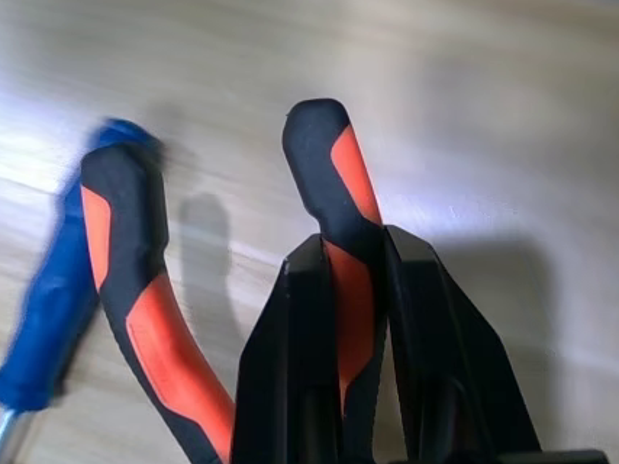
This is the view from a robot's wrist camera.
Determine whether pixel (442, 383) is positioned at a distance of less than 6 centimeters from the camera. No
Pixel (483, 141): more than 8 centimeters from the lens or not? Yes
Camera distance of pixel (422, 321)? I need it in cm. 9.4 centimeters
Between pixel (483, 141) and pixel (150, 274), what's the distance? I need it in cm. 10.7 centimeters
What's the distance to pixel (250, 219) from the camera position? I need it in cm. 18.4 centimeters
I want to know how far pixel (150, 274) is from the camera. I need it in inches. 4.8 inches
